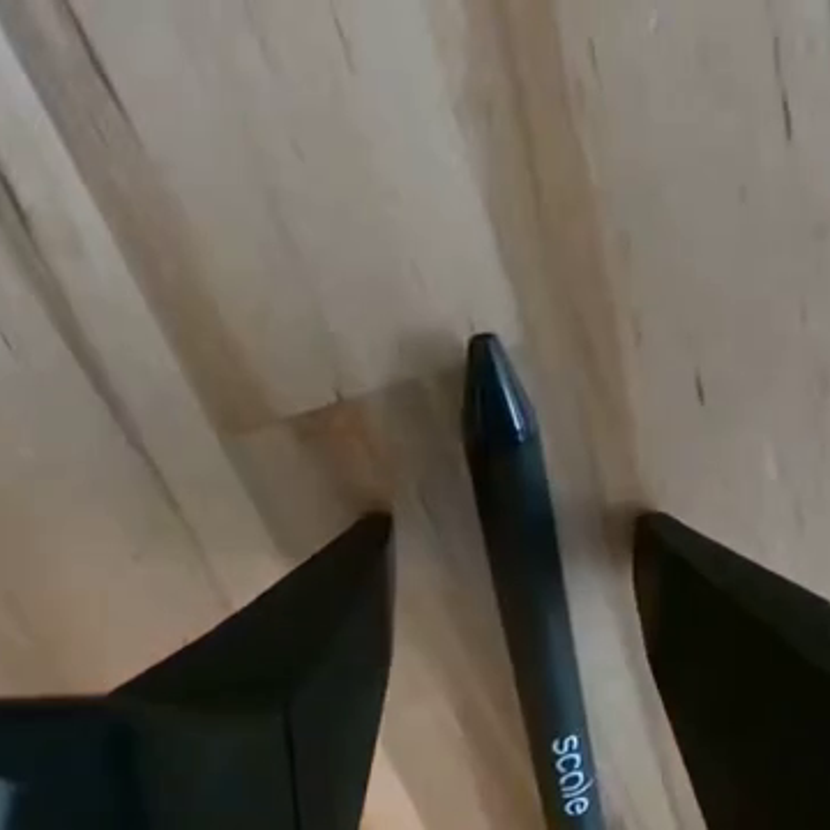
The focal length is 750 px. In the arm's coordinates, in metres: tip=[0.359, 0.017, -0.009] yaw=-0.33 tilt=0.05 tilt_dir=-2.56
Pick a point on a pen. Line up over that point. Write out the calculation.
Pen: pixel (515, 536)
Spot straight below the gripper: (522, 544)
Gap right in the picture ≈ -0.002 m
Gap up in the picture ≈ 0.006 m
Picture right, in the arm's axes = (cos(yaw), sin(yaw)) = (cos(-0.33), sin(-0.33)) = (0.946, -0.324)
Picture up, in the arm's axes = (-sin(yaw), cos(yaw)) = (0.324, 0.946)
Move = gap right × picture right + gap up × picture up = -0.002 × (0.946, -0.324) + 0.006 × (0.324, 0.946) = (0.000, 0.006) m
Target = tip + move = (0.359, 0.017) + (0.000, 0.006) = (0.359, 0.023) m
Length of the move = √(0.000² + 0.006²) = 0.006 m
Lined up before moving (within 0.02 m)? 0.006 < 0.02, so yes
